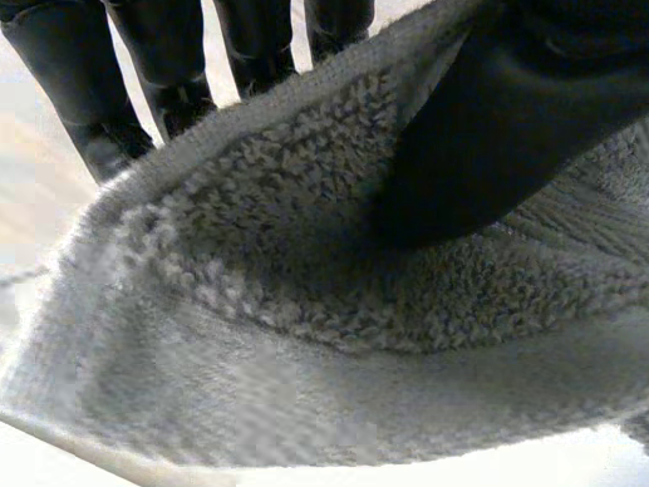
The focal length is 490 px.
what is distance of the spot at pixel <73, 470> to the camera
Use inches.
20.2 inches
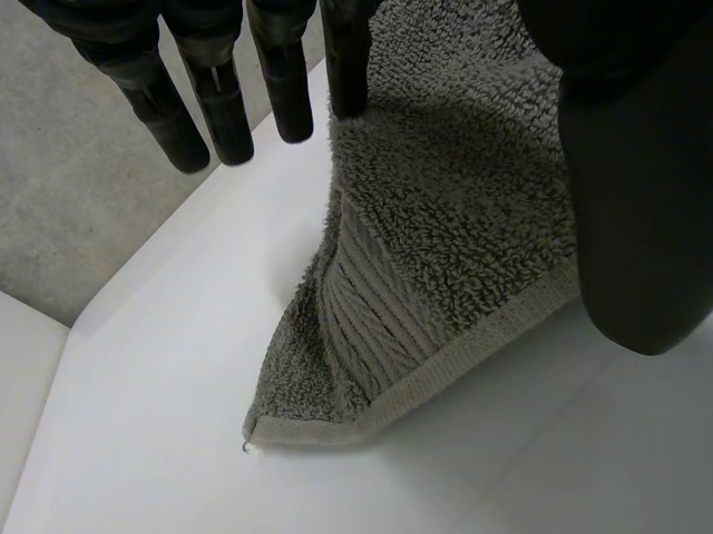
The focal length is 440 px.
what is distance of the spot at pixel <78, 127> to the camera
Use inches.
19.4 inches
